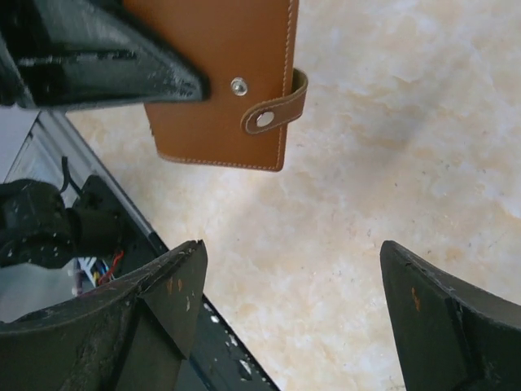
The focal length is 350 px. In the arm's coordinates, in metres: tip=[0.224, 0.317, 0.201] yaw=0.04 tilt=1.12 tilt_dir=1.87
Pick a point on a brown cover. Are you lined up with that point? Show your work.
Brown cover: pixel (231, 34)
Spot straight below the gripper: (388, 255)
Offset right in the image ≈ -0.019 m
Offset up in the image ≈ 0.093 m
Image right, in the arm's axes = (cos(yaw), sin(yaw)) = (cos(0.04), sin(0.04)) = (0.999, 0.040)
Image up, in the arm's axes = (-sin(yaw), cos(yaw)) = (-0.040, 0.999)
Move = offset right × image right + offset up × image up = -0.019 × (0.999, 0.040) + 0.093 × (-0.040, 0.999) = (-0.023, 0.092) m
Goal = tip + move = (0.224, 0.317) + (-0.023, 0.092) = (0.201, 0.409) m
Distance to move = √((-0.023)² + 0.092²) = 0.095 m
Lined up (within 0.02 m)? 0.095 ≥ 0.02, so no
